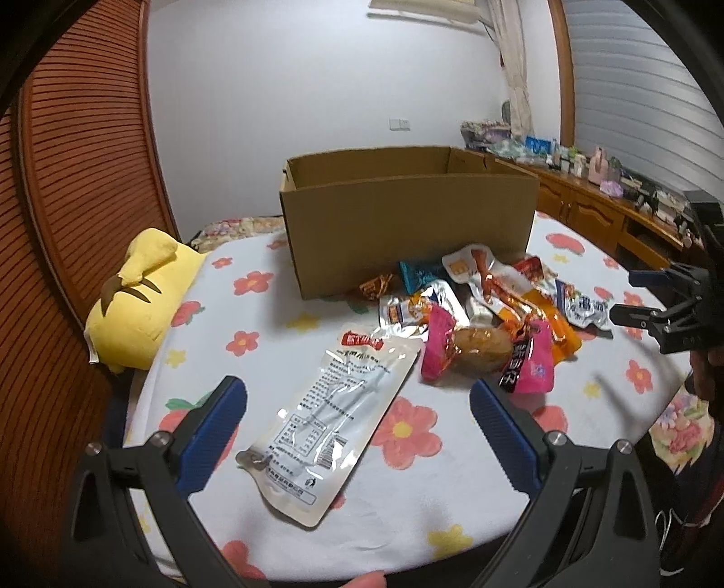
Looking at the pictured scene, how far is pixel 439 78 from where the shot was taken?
164.9 cm

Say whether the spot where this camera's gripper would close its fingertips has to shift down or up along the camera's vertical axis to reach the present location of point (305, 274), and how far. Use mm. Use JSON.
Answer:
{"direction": "up", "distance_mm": 61}

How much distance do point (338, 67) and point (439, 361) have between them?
7.207 feet

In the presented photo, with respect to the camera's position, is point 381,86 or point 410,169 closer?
point 410,169

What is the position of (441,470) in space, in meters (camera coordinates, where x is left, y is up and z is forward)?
(-0.053, -0.111, 0.151)

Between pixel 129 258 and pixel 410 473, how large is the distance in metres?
0.678

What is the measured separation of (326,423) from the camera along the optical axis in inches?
6.73

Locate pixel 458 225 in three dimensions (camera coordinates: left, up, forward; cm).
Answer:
(-10.9, 8.3, 28.8)

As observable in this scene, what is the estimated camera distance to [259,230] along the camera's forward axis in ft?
4.080

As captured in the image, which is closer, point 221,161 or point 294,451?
point 294,451

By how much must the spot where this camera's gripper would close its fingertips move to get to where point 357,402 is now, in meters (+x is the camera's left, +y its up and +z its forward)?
(0.001, -0.036, 0.055)

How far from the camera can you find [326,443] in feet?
0.525

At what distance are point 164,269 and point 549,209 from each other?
1.865 meters

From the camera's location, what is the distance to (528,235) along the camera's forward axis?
322 millimetres

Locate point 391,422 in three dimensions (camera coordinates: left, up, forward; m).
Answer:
(-0.023, -0.087, 0.185)

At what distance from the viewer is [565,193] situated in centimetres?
116.0

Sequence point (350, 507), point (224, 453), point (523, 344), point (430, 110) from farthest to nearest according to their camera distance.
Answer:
1. point (430, 110)
2. point (523, 344)
3. point (224, 453)
4. point (350, 507)

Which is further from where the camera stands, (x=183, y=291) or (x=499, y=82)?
(x=499, y=82)

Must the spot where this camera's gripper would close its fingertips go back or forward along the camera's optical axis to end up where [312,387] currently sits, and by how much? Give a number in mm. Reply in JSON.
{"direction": "forward", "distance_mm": 76}

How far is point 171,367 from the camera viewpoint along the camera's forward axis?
0.230m

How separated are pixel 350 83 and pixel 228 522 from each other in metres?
2.293

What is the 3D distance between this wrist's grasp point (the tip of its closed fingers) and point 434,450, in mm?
90

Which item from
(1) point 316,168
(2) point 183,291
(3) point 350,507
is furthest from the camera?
(2) point 183,291

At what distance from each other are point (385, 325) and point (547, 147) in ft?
6.974

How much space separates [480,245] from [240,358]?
11.40 inches

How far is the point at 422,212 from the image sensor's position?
10.52 inches

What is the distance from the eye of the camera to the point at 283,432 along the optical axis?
0.538 ft
